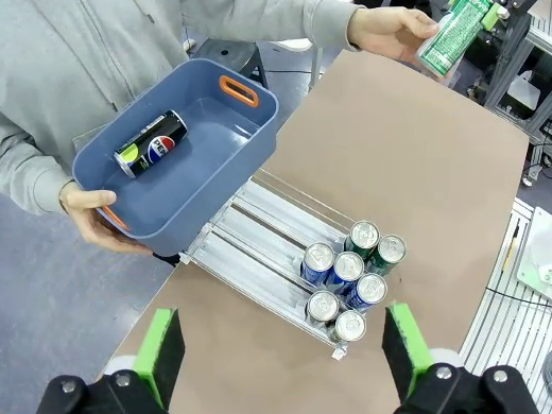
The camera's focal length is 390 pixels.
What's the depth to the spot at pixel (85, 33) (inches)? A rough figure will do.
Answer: 19
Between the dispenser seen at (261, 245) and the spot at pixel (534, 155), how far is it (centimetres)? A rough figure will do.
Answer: 180
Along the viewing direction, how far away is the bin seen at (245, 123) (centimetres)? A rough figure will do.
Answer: 62
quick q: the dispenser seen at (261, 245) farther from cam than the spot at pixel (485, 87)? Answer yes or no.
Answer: No
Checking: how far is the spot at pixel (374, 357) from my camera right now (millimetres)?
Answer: 699
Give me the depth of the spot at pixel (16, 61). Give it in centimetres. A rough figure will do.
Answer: 42
